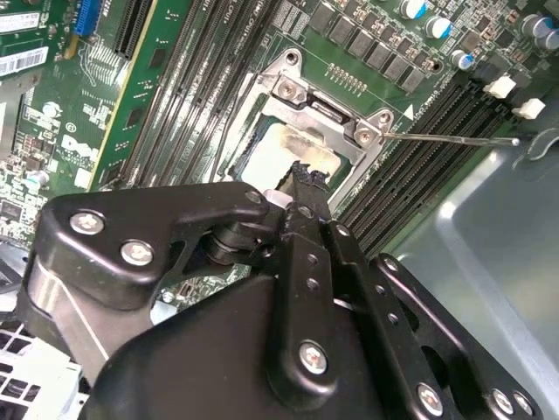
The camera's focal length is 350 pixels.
Question: How far back from the lens is point (389,142)?
(a) 128 mm
(b) 184 mm
Answer: (b)

Question: How far would I have to move to get from point (375,79) to point (388,87) in a straight line?
Answer: 8 mm

Question: I need to know which of point (190,70) and point (200,186) is farther from the camera.
(a) point (190,70)
(b) point (200,186)
Answer: (a)

Question: Taking depth into account, what's the distance between point (331,76) and point (389,142)?
(a) 47 mm
(b) 91 mm
(c) 176 mm
Answer: (a)

Question: Not the pixel distance, the real one: how far is point (190,70) from point (515,166)?
(a) 520 mm
(b) 297 mm
(c) 170 mm
Answer: (c)

Question: How far is point (331,76) from where the picture was taken?
(a) 81 mm
(b) 40 mm
(c) 166 mm
(d) 19 mm
Answer: (c)

